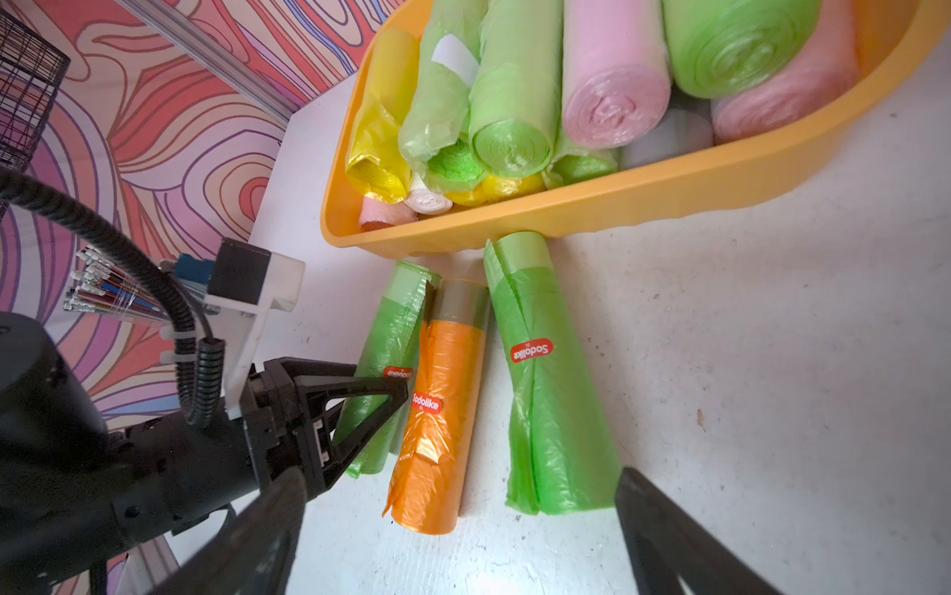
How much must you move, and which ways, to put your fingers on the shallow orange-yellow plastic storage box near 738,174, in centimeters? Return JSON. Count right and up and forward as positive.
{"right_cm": 11.2, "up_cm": 6.9, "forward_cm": 7.9}
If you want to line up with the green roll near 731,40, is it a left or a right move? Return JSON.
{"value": "right"}
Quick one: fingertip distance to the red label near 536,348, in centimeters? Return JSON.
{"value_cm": 10.1}
